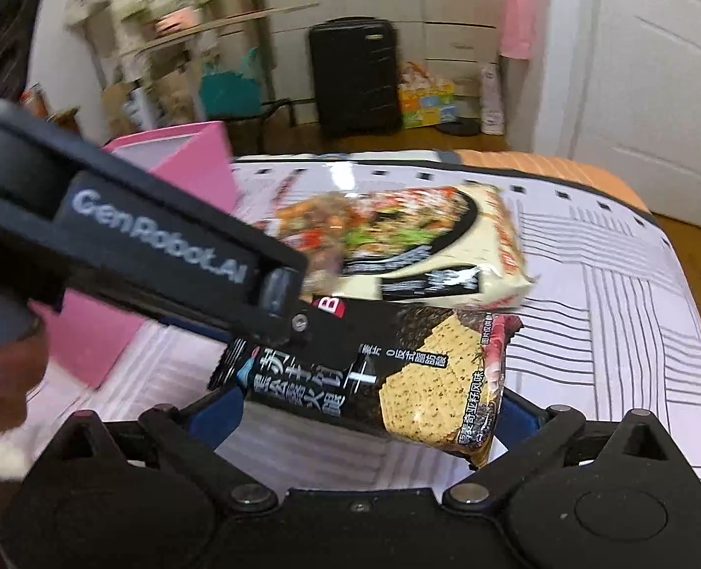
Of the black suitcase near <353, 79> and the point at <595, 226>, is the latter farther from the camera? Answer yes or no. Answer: no
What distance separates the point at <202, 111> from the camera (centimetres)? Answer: 123.2 centimetres
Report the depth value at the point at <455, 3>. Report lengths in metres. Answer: 1.221 metres
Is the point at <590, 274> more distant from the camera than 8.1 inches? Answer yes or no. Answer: yes
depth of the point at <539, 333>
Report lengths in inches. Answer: 9.6 inches
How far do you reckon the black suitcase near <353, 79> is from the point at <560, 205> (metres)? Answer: 1.274 metres
